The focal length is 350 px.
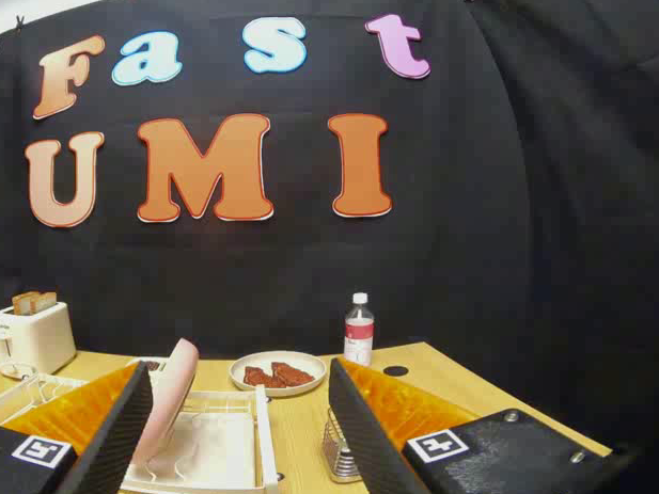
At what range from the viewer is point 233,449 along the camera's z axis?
383mm

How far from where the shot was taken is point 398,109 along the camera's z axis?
2.896ft

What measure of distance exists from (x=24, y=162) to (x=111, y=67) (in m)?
0.43

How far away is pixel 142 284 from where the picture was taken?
0.80 metres

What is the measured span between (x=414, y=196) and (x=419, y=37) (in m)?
0.58

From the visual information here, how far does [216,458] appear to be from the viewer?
14.09 inches

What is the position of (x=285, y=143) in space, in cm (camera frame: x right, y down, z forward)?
(-10.2, -29.7, 83.7)

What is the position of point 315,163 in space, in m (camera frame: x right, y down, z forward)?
(-0.029, -0.236, 0.852)

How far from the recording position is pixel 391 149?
88.3 cm

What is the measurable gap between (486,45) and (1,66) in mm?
1670

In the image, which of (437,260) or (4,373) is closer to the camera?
(4,373)

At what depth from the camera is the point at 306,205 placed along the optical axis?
85.3 centimetres

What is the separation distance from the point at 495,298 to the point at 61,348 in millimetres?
1102

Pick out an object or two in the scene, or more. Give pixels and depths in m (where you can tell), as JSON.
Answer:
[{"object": "dish rack", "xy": [226, 453], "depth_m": 0.371}, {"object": "white toaster", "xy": [31, 336], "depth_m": 0.453}, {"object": "pink plate", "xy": [168, 405]}, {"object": "small wire basket", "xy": [339, 456]}, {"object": "water bottle", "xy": [359, 330]}]

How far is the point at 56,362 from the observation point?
0.53 meters

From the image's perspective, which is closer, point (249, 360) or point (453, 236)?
point (249, 360)

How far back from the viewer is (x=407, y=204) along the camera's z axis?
896 millimetres
